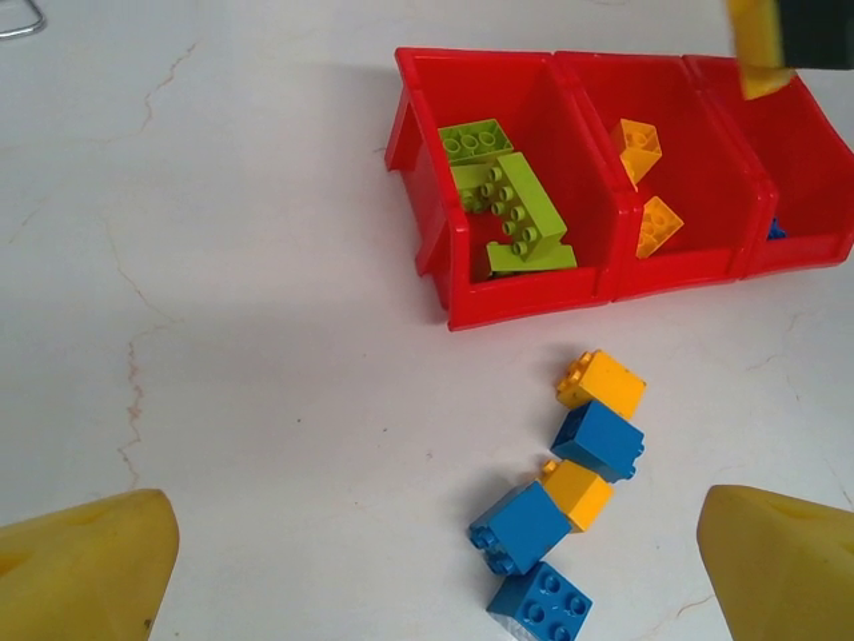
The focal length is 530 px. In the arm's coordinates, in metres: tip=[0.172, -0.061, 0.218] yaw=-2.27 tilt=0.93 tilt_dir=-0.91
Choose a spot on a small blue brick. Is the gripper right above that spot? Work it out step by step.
Small blue brick: pixel (538, 606)
Where the gripper would land: (331, 556)
Gap right in the image ≈ 0.097 m
Gap up in the image ≈ -0.024 m
Image right, in the arm's axes = (cos(yaw), sin(yaw)) = (cos(-2.27), sin(-2.27)) = (-0.644, -0.765)
Image up, in the arm's axes = (-sin(yaw), cos(yaw)) = (0.765, -0.644)
Move = gap right × image right + gap up × image up = 0.097 × (-0.644, -0.765) + (-0.024) × (0.765, -0.644) = (-0.081, -0.059) m
New position = tip + move = (0.172, -0.061) + (-0.081, -0.059) = (0.091, -0.120) m
Length of the move = √((-0.081)² + (-0.059)²) = 0.100 m
Lined up (within 0.02 m)? 0.100 ≥ 0.02, so no
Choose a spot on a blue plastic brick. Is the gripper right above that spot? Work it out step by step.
Blue plastic brick: pixel (523, 526)
Where the gripper would land: (331, 556)
Gap right in the image ≈ 0.097 m
Gap up in the image ≈ 0.014 m
Image right, in the arm's axes = (cos(yaw), sin(yaw)) = (cos(-2.27), sin(-2.27)) = (-0.644, -0.765)
Image up, in the arm's axes = (-sin(yaw), cos(yaw)) = (0.765, -0.644)
Move = gap right × image right + gap up × image up = 0.097 × (-0.644, -0.765) + 0.014 × (0.765, -0.644) = (-0.052, -0.083) m
New position = tip + move = (0.172, -0.061) + (-0.052, -0.083) = (0.120, -0.144) m
Length of the move = √((-0.052)² + (-0.083)²) = 0.098 m
Lined up (within 0.02 m)? 0.098 ≥ 0.02, so no
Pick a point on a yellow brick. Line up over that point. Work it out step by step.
Yellow brick: pixel (597, 377)
Where the gripper would land: (331, 556)
Gap right in the image ≈ 0.153 m
Gap up in the image ≈ 0.100 m
Image right, in the arm's axes = (cos(yaw), sin(yaw)) = (cos(-2.27), sin(-2.27)) = (-0.644, -0.765)
Image up, in the arm's axes = (-sin(yaw), cos(yaw)) = (0.765, -0.644)
Move = gap right × image right + gap up × image up = 0.153 × (-0.644, -0.765) + 0.100 × (0.765, -0.644) = (-0.022, -0.181) m
New position = tip + move = (0.172, -0.061) + (-0.022, -0.181) = (0.150, -0.242) m
Length of the move = √((-0.022)² + (-0.181)²) = 0.182 m
Already lined up (within 0.02 m)? 0.182 ≥ 0.02, so no
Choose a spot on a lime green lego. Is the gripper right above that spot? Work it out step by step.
Lime green lego: pixel (470, 143)
Where the gripper would land: (331, 556)
Gap right in the image ≈ 0.079 m
Gap up in the image ≈ 0.276 m
Image right, in the arm's axes = (cos(yaw), sin(yaw)) = (cos(-2.27), sin(-2.27)) = (-0.644, -0.765)
Image up, in the arm's axes = (-sin(yaw), cos(yaw)) = (0.765, -0.644)
Move = gap right × image right + gap up × image up = 0.079 × (-0.644, -0.765) + 0.276 × (0.765, -0.644) = (0.160, -0.238) m
New position = tip + move = (0.172, -0.061) + (0.160, -0.238) = (0.332, -0.299) m
Length of the move = √(0.160² + (-0.238)²) = 0.287 m
Lined up (within 0.02 m)? 0.287 ≥ 0.02, so no
